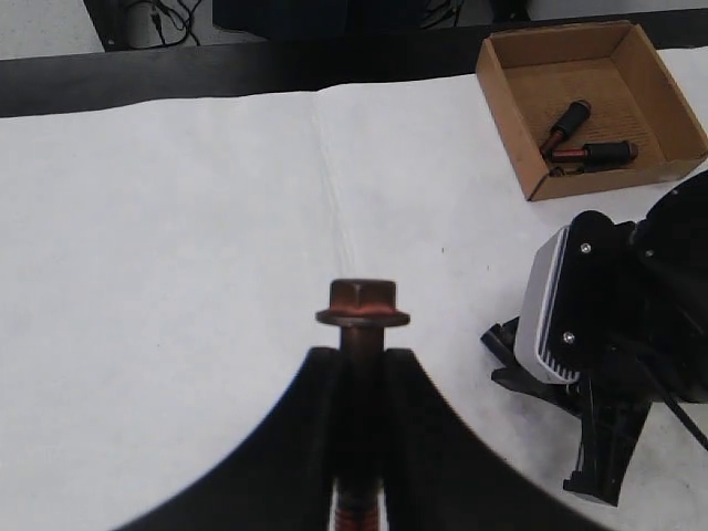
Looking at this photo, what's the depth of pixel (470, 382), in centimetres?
About 38.8 centimetres.
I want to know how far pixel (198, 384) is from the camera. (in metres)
The depth is 0.372 metres.
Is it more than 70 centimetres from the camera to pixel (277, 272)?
No
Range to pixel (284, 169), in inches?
Somewhere near 18.1 inches.
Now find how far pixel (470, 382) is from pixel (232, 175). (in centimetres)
They're about 24.8 centimetres apart.
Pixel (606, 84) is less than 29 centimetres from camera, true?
No
